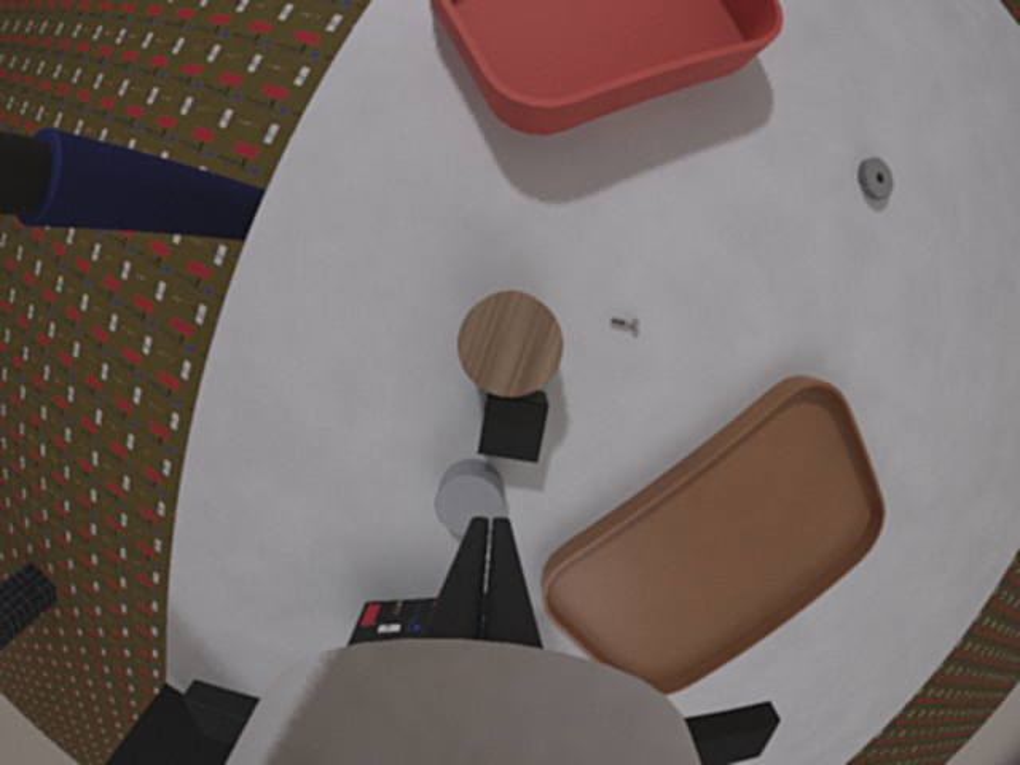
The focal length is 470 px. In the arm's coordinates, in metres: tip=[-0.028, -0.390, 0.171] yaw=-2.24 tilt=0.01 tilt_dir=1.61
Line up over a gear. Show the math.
Gear: at (875, 179)
Where the gripper would land: (500, 419)
Error right in the image ≈ 0.262 m
Error up in the image ≈ 0.167 m
Image right, in the arm's axes = (cos(yaw), sin(yaw)) = (cos(-2.24), sin(-2.24)) = (-0.620, -0.784)
Image up, in the arm's axes = (-sin(yaw), cos(yaw)) = (0.784, -0.620)
Move = error right × image right + error up × image up = 0.262 × (-0.620, -0.784) + 0.167 × (0.784, -0.620) = (-0.032, -0.309) m
Goal = tip + move = (-0.028, -0.390) + (-0.032, -0.309) = (-0.060, -0.699) m
Distance to move = √((-0.032)² + (-0.309)²) = 0.311 m
Lined up before moving (within 0.02 m)? 0.311 ≥ 0.02, so no
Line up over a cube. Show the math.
Cube: at (513, 426)
Where the gripper would land: (500, 419)
Error right in the image ≈ 0.008 m
Error up in the image ≈ -0.004 m
Image right, in the arm's axes = (cos(yaw), sin(yaw)) = (cos(-2.24), sin(-2.24)) = (-0.620, -0.784)
Image up, in the arm's axes = (-sin(yaw), cos(yaw)) = (0.784, -0.620)
Move = error right × image right + error up × image up = 0.008 × (-0.620, -0.784) + (-0.004) × (0.784, -0.620) = (-0.008, -0.004) m
Goal = tip + move = (-0.028, -0.390) + (-0.008, -0.004) = (-0.036, -0.394) m
Distance to move = √((-0.008)² + (-0.004)²) = 0.009 m
Lined up before moving (within 0.02 m)? 0.009 < 0.02, so yes
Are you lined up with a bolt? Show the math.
Bolt: at (627, 322)
Where the gripper would land: (500, 419)
Error right in the image ≈ 0.074 m
Error up in the image ≈ 0.051 m
Image right, in the arm's axes = (cos(yaw), sin(yaw)) = (cos(-2.24), sin(-2.24)) = (-0.620, -0.784)
Image up, in the arm's axes = (-sin(yaw), cos(yaw)) = (0.784, -0.620)
Move = error right × image right + error up × image up = 0.074 × (-0.620, -0.784) + 0.051 × (0.784, -0.620) = (-0.006, -0.090) m
Goal = tip + move = (-0.028, -0.390) + (-0.006, -0.090) = (-0.034, -0.480) m
Distance to move = √((-0.006)² + (-0.090)²) = 0.090 m
Lined up (within 0.02 m)? 0.090 ≥ 0.02, so no
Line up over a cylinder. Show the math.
Cylinder: at (510, 345)
Where the gripper would land: (500, 419)
Error right in the image ≈ 0.005 m
Error up in the image ≈ 0.044 m
Image right, in the arm's axes = (cos(yaw), sin(yaw)) = (cos(-2.24), sin(-2.24)) = (-0.620, -0.784)
Image up, in the arm's axes = (-sin(yaw), cos(yaw)) = (0.784, -0.620)
Move = error right × image right + error up × image up = 0.005 × (-0.620, -0.784) + 0.044 × (0.784, -0.620) = (0.031, -0.031) m
Goal = tip + move = (-0.028, -0.390) + (0.031, -0.031) = (0.003, -0.421) m
Distance to move = √(0.031² + (-0.031)²) = 0.044 m
Lined up before moving (within 0.02 m)? 0.044 ≥ 0.02, so no
